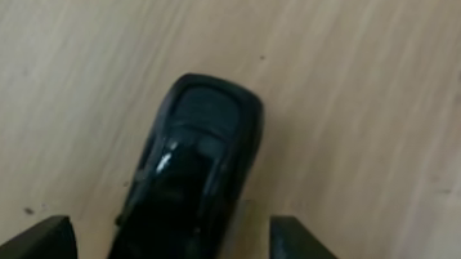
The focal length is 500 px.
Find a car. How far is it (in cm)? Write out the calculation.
Position in the image: (186, 201)
Opposite edges: (130, 185), (228, 221)
Span in the image = √((228 - 130)² + (221 - 185)²) = 104 px
Actual span ≈ 2.7 cm
Distance = focal length × actual span / span in the image = 500 × 2.7 / 104 = 13.0 cm
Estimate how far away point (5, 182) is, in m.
0.15
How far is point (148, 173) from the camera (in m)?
0.13
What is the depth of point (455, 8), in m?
0.15
